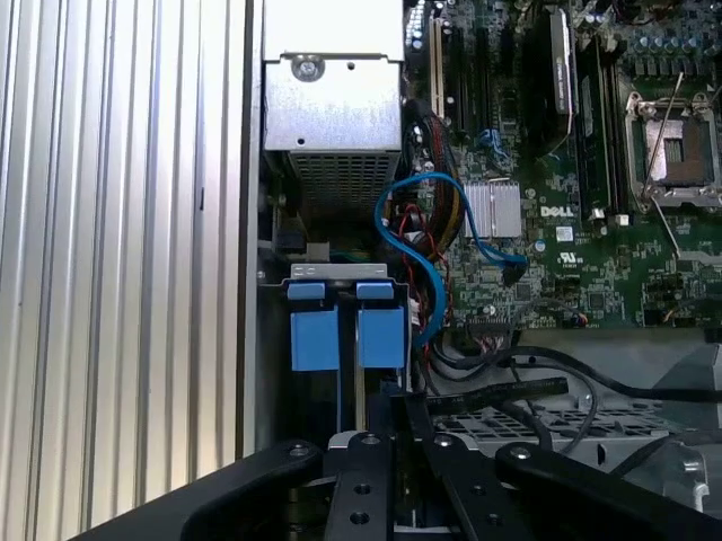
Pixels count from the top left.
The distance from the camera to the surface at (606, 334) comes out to 13.9 inches.
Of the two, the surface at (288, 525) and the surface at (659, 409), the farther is the surface at (659, 409).
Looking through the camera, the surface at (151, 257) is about 13.8 inches away.
